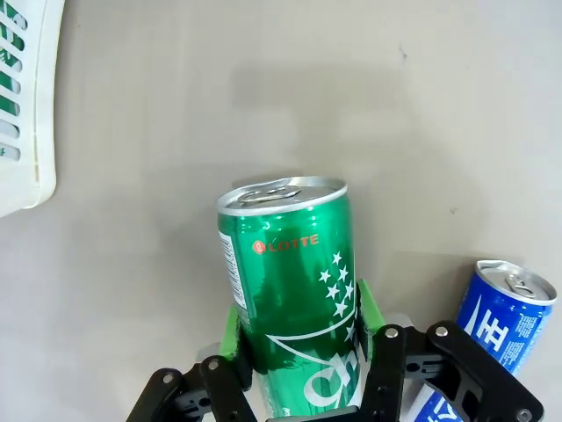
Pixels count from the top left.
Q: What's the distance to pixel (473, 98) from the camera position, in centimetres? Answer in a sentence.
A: In this image, the depth of pixel (473, 98) is roughly 13.0 centimetres.
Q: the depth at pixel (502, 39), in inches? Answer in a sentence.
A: The depth of pixel (502, 39) is 4.7 inches.
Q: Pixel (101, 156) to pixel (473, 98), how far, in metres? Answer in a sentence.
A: The vector from pixel (101, 156) to pixel (473, 98) has a length of 0.190 metres.
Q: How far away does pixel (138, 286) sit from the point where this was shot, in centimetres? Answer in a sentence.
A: From where the picture was taken, pixel (138, 286) is about 16.5 centimetres away.
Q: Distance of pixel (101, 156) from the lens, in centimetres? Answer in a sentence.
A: Seen from the camera, pixel (101, 156) lies at a depth of 14.4 centimetres.
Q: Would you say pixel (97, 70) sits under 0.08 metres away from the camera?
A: no
